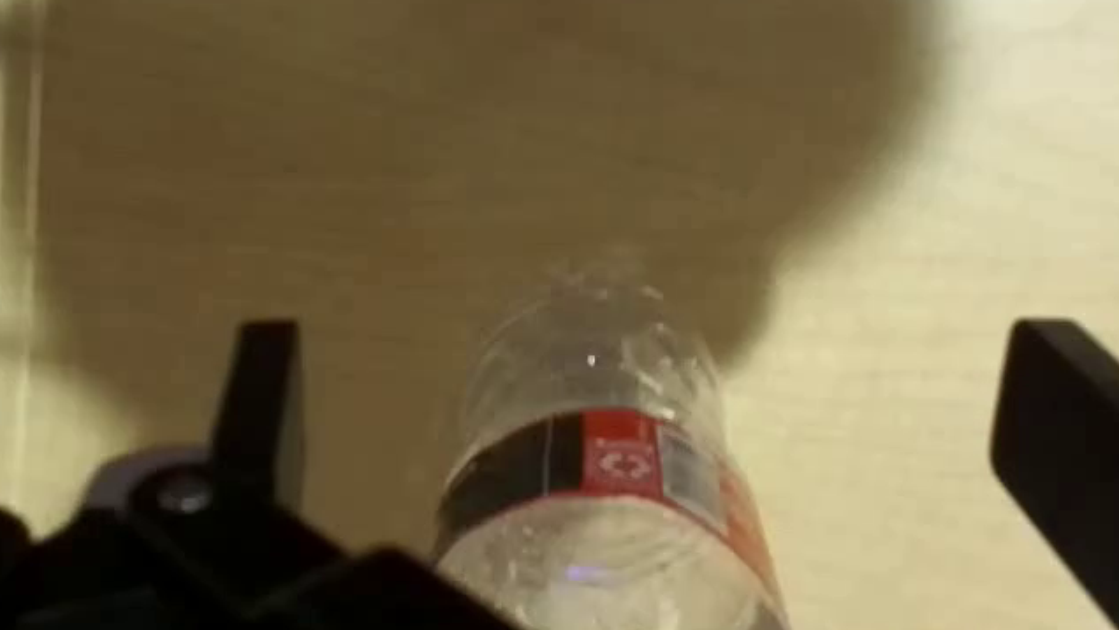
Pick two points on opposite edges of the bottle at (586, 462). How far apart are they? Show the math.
Actual size ≈ 5.2 cm
Opposite edges: (450, 474), (725, 451)
Size in the image = √((725 - 450)² + (474 - 451)²) = 276 px
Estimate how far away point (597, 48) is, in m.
0.337
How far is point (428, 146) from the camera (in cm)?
35.0
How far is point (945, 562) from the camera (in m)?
0.369
